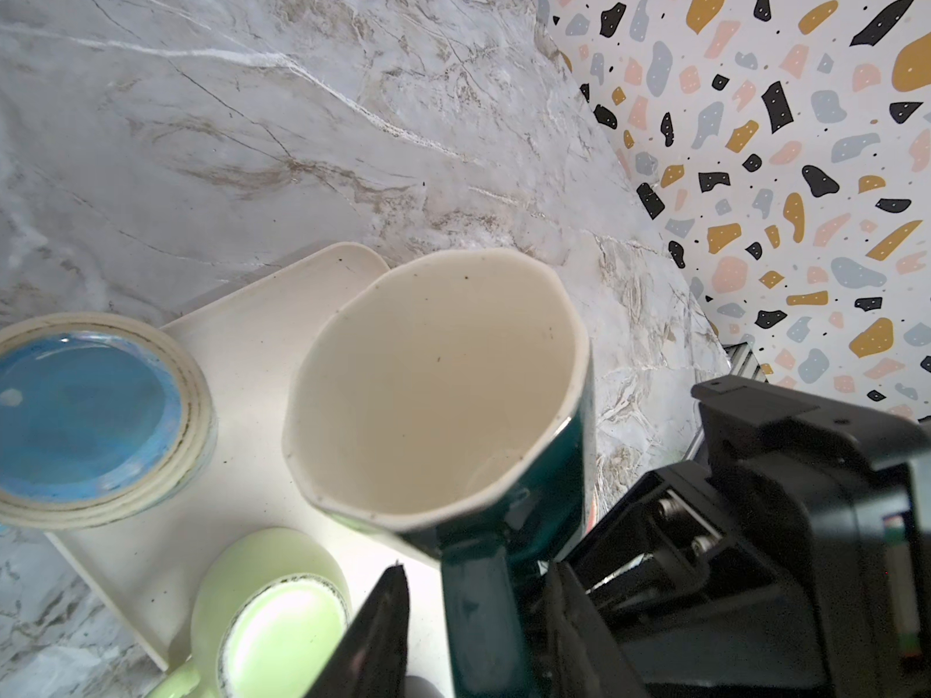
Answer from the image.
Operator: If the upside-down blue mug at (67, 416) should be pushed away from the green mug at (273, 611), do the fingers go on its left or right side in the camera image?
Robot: right
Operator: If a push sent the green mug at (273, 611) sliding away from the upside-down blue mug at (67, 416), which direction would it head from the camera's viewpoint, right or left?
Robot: right
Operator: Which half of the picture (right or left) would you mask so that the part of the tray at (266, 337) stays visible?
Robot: right
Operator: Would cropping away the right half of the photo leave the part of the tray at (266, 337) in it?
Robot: yes
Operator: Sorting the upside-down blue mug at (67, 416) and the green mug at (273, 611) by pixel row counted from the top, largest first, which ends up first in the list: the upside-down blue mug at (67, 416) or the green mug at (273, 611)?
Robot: the green mug
